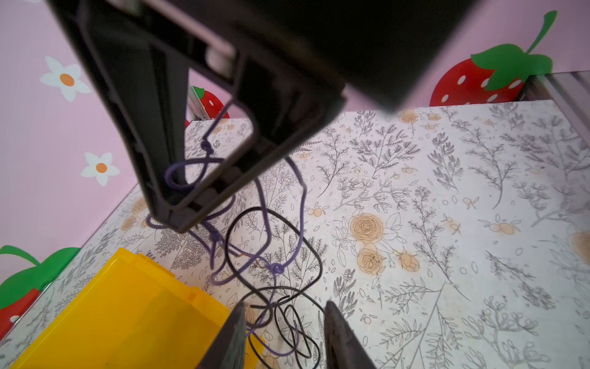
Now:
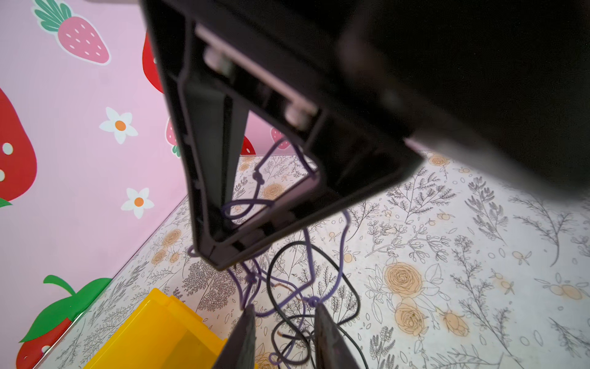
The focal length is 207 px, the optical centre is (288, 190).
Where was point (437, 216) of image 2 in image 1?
[401, 170]
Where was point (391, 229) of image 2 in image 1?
[358, 184]
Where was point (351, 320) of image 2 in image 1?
[317, 266]
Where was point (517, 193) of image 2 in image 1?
[473, 147]
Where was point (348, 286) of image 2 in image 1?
[316, 237]
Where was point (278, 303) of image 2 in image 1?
[252, 256]
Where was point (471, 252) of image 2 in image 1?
[428, 201]
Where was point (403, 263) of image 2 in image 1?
[368, 214]
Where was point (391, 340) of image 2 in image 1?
[352, 280]
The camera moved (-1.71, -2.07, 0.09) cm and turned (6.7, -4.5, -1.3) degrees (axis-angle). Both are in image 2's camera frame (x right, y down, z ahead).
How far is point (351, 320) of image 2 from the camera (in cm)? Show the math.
In image 1: (317, 266)
Lens distortion: small, but non-square pixels can throw off triangulation
Estimated depth ≈ 21.9 cm
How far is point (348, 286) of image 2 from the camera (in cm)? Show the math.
In image 1: (316, 237)
Lens distortion: small, but non-square pixels can throw off triangulation
Estimated depth ≈ 24.2 cm
